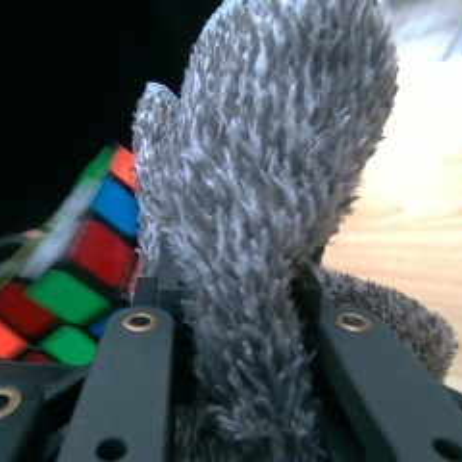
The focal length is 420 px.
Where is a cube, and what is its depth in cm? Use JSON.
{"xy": [70, 280], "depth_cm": 10.6}
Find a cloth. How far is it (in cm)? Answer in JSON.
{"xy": [268, 222], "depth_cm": 7.1}
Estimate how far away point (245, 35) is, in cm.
7.2
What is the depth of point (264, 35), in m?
0.071
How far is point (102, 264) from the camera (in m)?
0.118
